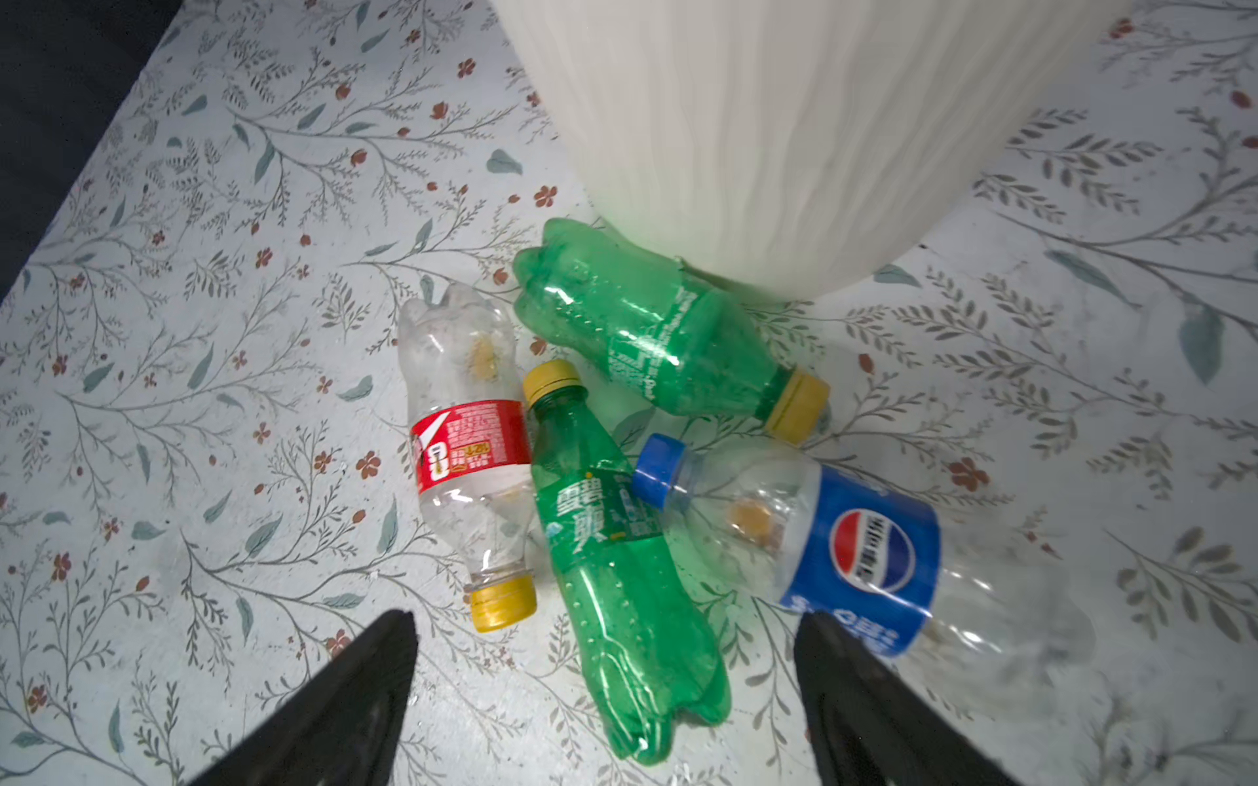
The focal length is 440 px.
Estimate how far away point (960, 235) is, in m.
0.230
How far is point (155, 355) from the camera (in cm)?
34.8
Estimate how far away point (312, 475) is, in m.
0.286
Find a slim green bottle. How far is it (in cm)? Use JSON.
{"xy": [613, 557], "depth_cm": 16.8}
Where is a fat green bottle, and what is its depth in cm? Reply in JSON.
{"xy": [654, 333], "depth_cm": 19.2}
